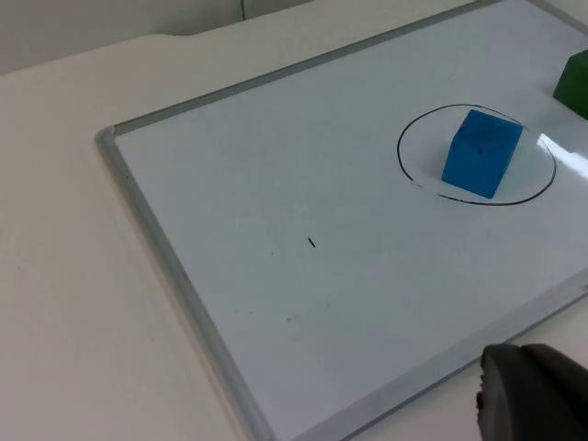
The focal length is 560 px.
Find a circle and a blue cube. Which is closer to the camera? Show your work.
Circle: pixel (424, 144), depth ≈ 55.9 cm
Blue cube: pixel (484, 142), depth ≈ 48.2 cm
Compare the depths: 48.2 < 55.9
Closer to the camera: blue cube
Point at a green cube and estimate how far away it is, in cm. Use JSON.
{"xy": [571, 94], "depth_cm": 58.1}
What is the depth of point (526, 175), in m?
0.53
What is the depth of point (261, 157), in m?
0.55
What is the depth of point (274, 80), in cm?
63.5
